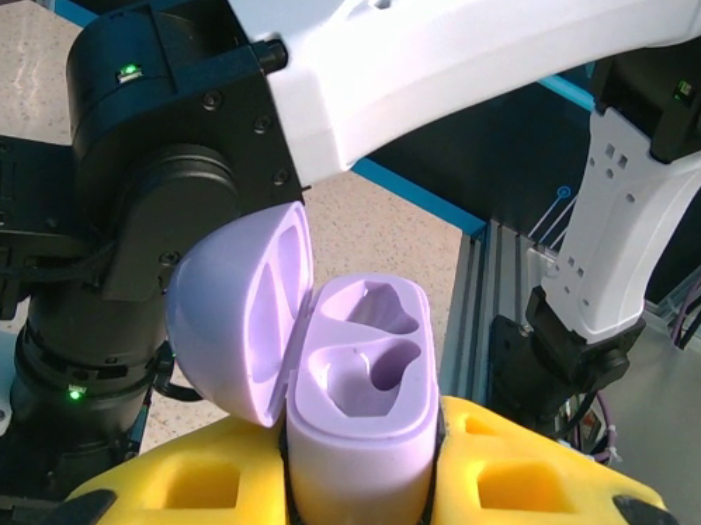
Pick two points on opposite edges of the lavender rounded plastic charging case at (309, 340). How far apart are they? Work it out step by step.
Real size ≈ 4.6 cm
Edges: (220, 229), (427, 486)
Size in pixels = √((427 − 220)² + (486 − 229)²) = 330 px
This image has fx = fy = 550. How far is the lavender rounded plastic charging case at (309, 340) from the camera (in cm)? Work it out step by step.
Depth = focal length × real size / size in pixels = 550 × 4.6 / 330 = 7.7 cm
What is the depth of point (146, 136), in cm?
15.1
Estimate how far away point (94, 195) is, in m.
0.158
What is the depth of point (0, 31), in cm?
64.1
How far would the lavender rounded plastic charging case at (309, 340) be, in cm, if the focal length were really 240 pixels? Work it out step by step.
Depth = focal length × real size / size in pixels = 240 × 4.6 / 330 = 3.3 cm
